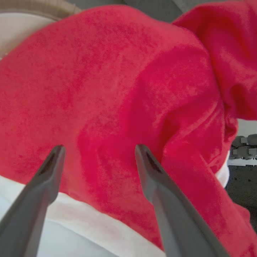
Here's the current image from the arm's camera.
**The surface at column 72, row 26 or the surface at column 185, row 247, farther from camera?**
surface at column 72, row 26

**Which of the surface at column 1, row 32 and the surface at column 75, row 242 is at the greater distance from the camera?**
surface at column 75, row 242

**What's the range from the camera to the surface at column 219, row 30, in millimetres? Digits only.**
114

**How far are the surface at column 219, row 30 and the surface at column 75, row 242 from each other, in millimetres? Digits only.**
212

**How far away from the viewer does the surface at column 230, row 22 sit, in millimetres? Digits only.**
110

